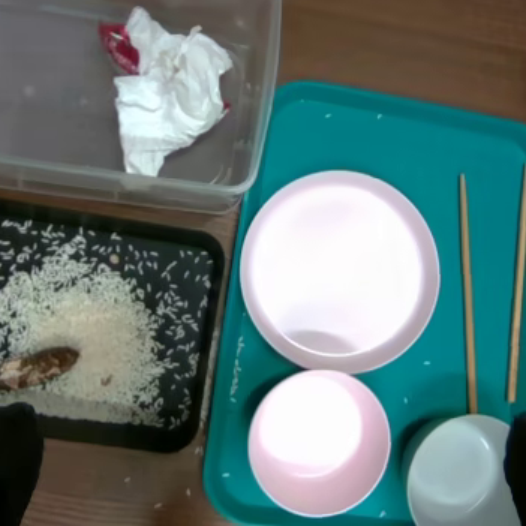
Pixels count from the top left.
1. What is the lateral distance, with direction, from the gripper tips to the teal serving tray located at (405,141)?
Right 129 millimeters.
2. What is the lateral distance, with direction, from the gripper tips to the white napkin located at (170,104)?
Left 90 millimeters.
3. What's the range from the camera to the teal serving tray?
487 millimeters.
4. How deep is the white napkin relative to the fingertips, in the gripper's pointing direction?
359 millimeters.
